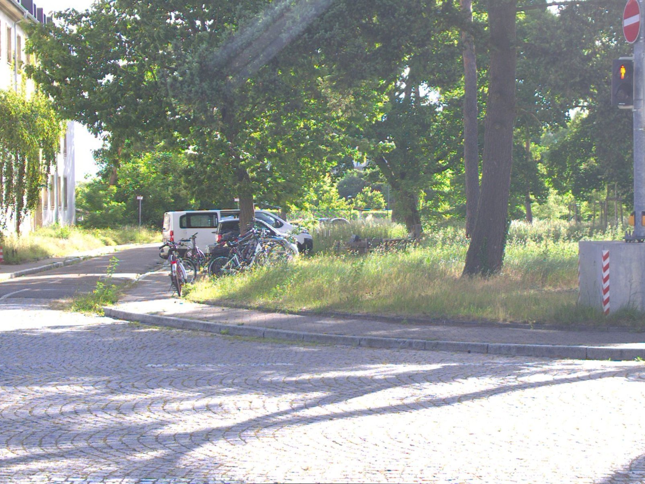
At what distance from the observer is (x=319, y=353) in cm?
1565

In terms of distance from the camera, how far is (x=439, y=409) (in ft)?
34.9

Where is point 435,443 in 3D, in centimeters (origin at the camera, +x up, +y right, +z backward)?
(-132, 75, -914)

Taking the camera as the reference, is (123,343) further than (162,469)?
Yes

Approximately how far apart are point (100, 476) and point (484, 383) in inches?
195

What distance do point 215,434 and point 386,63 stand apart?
41.0ft

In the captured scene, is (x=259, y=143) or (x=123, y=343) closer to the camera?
(x=123, y=343)

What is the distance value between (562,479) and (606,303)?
33.2 feet

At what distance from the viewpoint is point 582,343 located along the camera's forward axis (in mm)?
16029

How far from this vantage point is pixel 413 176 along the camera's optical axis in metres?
59.0

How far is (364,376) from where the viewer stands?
42.5 feet

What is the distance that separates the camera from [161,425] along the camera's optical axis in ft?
32.9

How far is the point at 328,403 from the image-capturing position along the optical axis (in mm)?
11035

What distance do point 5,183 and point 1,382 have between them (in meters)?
35.6

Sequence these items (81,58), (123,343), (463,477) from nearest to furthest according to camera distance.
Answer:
(463,477) < (123,343) < (81,58)

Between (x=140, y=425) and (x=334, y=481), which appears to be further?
(x=140, y=425)

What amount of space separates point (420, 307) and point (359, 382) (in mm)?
7349

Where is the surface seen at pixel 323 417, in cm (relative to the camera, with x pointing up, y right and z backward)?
(-130, 1, -1035)

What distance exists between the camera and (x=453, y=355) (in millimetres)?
15461

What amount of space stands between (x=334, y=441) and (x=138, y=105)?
3328cm

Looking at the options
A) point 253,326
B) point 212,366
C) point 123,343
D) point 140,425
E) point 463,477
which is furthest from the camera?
point 253,326

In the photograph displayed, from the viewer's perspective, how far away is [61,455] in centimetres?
880

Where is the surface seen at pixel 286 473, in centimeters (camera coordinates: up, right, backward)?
(-136, -21, -820)
